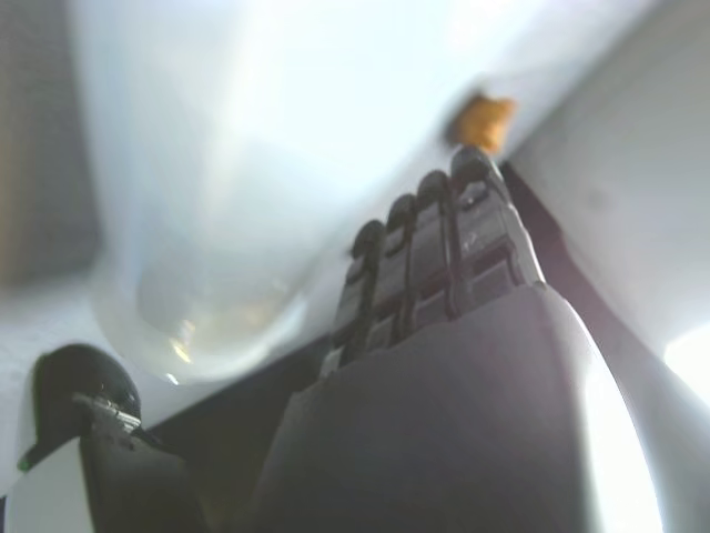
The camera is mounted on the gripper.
pixel (681, 220) observed depth (centimeters): 36.4
nearer item, pixel (56, 214) vs pixel (627, 263): pixel (56, 214)
depth reading for pixel (34, 241) (centimeters): 11.4
nearer of pixel (540, 59) and pixel (541, 147): pixel (540, 59)
